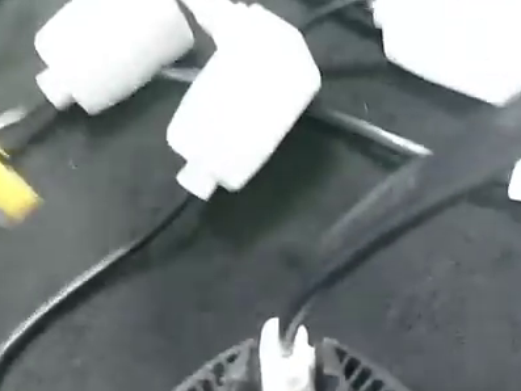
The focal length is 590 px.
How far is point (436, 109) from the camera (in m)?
0.205
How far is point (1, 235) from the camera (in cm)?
22.4
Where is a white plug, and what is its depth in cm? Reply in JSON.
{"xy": [259, 80], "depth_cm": 18.0}
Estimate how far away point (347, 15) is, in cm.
22.8
